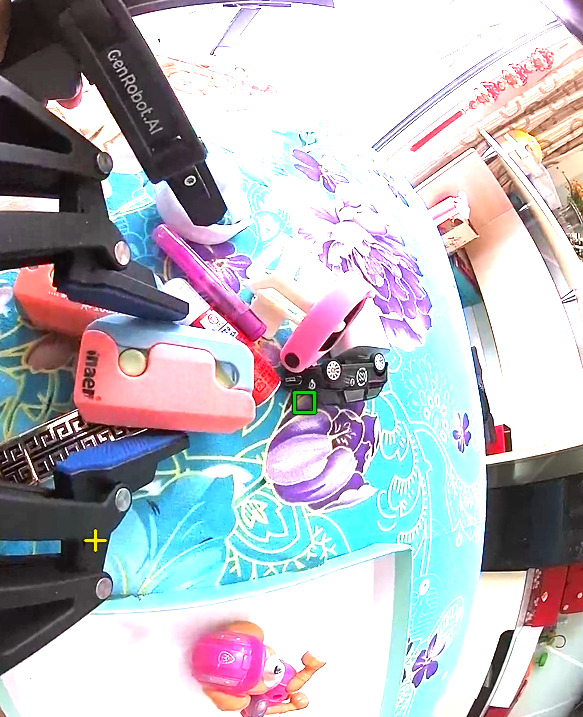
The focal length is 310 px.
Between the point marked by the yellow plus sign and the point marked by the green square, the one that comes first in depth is the point marked by the yellow plus sign.
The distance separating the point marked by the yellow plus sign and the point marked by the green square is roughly 140 mm.
